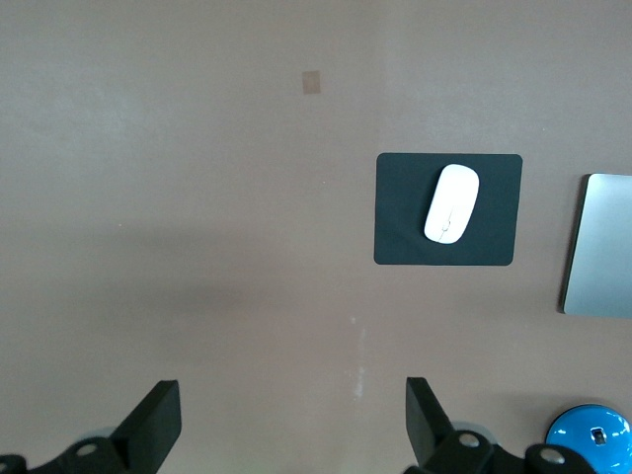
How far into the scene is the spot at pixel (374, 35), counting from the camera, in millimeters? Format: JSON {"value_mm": 514}
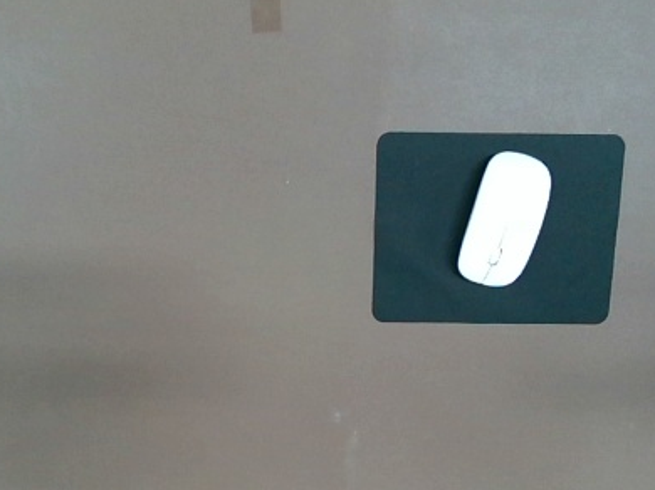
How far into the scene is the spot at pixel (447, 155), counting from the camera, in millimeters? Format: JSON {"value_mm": 560}
